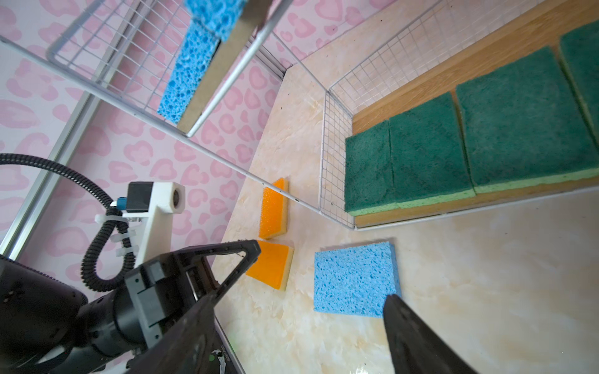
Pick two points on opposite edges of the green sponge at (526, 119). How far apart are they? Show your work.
Actual span ≈ 11.4 cm
Edge pixels: (516, 61), (538, 184)
Span in the image = sqrt((538 - 516)^2 + (184 - 61)^2) = 125 px
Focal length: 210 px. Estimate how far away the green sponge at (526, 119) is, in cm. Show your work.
Depth = focal length * actual span / span in the image = 210 * 11.4 / 125 = 19.2 cm
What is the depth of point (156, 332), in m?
0.165
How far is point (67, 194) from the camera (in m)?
0.487
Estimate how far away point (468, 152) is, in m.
0.202
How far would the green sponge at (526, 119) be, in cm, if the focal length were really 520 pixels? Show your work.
Depth = focal length * actual span / span in the image = 520 * 11.4 / 125 = 47.4 cm
